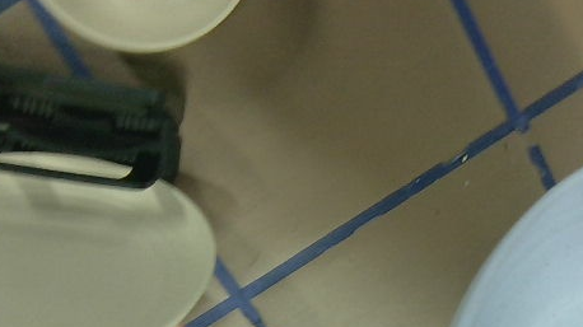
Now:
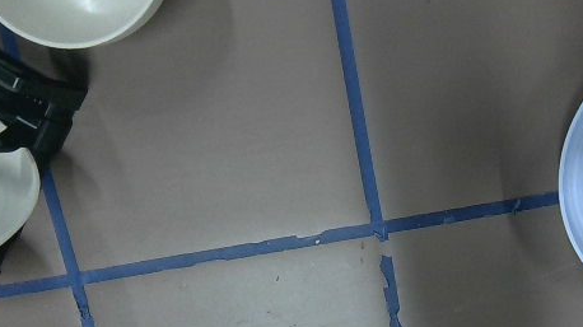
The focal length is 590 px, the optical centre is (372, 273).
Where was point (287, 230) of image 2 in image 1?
[431, 161]
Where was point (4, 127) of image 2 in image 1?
[126, 165]
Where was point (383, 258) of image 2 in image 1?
[531, 149]
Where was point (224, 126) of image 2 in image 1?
[336, 78]
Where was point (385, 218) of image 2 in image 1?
[520, 108]
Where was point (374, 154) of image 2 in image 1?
[491, 49]
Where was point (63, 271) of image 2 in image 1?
[224, 296]
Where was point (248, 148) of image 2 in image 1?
[367, 91]
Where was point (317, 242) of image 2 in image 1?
[464, 159]
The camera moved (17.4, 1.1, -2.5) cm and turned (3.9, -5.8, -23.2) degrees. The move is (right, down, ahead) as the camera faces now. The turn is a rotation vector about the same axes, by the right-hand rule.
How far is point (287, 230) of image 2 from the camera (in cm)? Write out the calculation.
Same point in image 1: (431, 161)
Lens distortion: small
Without the rotation = (431, 161) rotated by (-3.9, 5.8, 23.2) degrees = (522, 244)
Parallax in x = 522 - 287 = 235 px
Pixels from centre = 522 - 372 = 150 px
Depth = (focal length · move right - pixels from centre · move ahead) / parallax = (590 · 17.4 - 150 · (-2.5)) / 235 = (10266 - (-375)) / 235 = 10641 / 235 = 45.3 cm
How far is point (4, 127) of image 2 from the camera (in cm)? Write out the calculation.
Same point in image 1: (126, 165)
Lens distortion: small
Without the rotation = (126, 165) rotated by (-3.9, 5.8, 23.2) degrees = (246, 136)
Parallax in x = 246 - 4 = 242 px
Pixels from centre = 246 - 372 = -126 px
Depth = (focal length · move right - pixels from centre · move ahead) / parallax = (590 · 17.4 - (-126) · (-2.5)) / 242 = (10266 - 315) / 242 = 9951 / 242 = 41.1 cm
